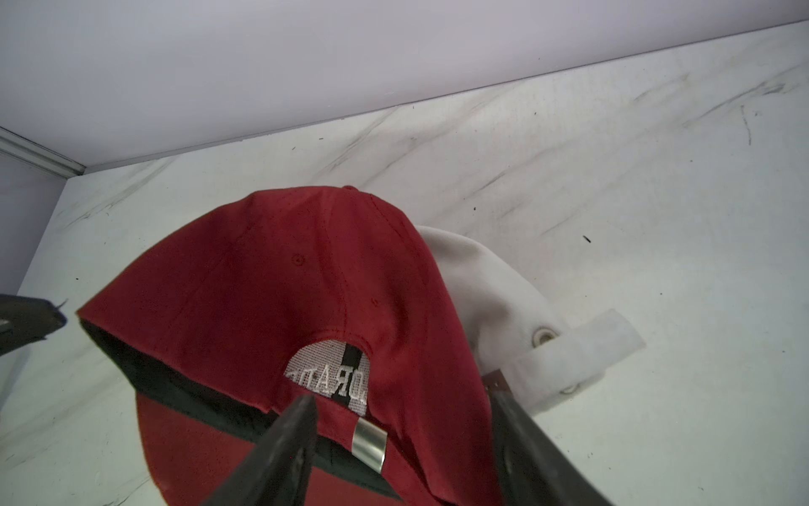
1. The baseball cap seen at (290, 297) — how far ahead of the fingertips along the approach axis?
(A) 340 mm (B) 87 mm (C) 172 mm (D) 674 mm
(B)
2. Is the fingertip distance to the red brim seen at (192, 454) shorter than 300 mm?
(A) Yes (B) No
(A)
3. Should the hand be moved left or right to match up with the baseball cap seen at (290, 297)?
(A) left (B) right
(A)
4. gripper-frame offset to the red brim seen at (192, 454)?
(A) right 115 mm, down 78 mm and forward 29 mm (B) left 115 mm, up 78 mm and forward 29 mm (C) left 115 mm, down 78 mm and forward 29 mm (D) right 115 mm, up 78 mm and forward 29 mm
(C)
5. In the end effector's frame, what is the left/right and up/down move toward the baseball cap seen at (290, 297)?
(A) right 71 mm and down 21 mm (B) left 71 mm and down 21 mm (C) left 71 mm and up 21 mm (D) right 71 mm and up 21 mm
(B)
